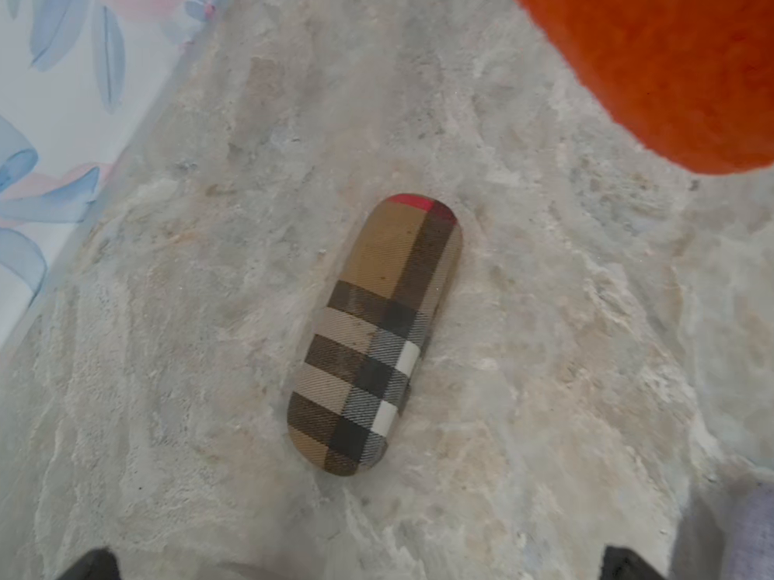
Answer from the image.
Q: What's the distance to the plaid case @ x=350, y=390 from the camera position in metres? Leave out the unit.
A: 0.283
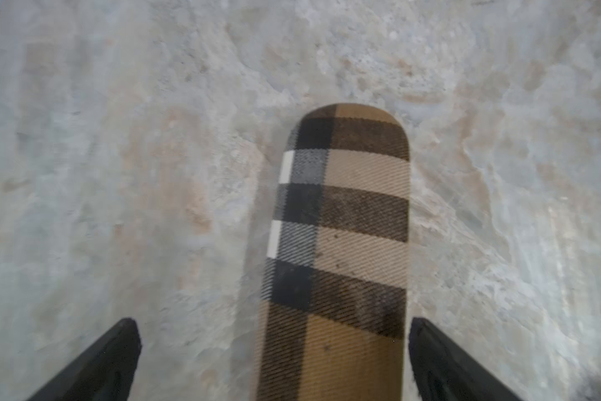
Q: What's the distance to the plaid case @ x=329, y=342 from the camera position in metres? Leave out the unit.
A: 0.108
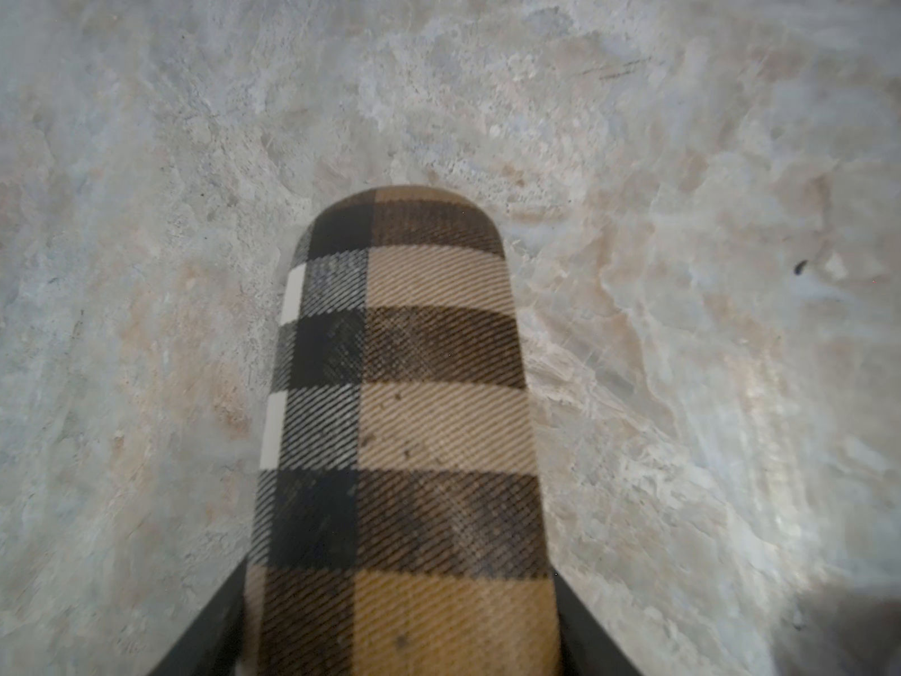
Q: What's the distance to the plaid case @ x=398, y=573 from the camera position in metres? Leave out the unit.
A: 0.068
